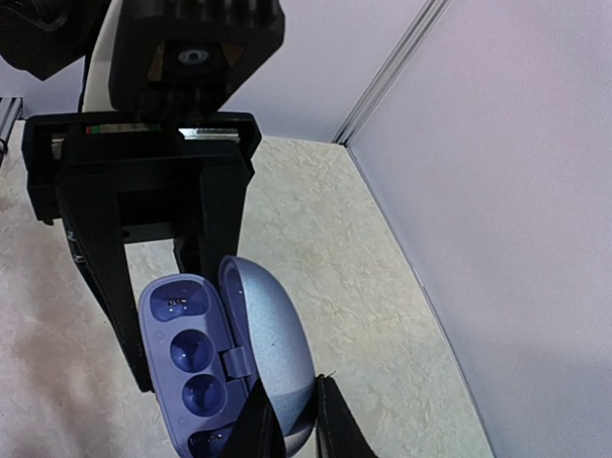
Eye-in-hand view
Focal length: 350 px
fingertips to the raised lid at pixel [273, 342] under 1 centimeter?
no
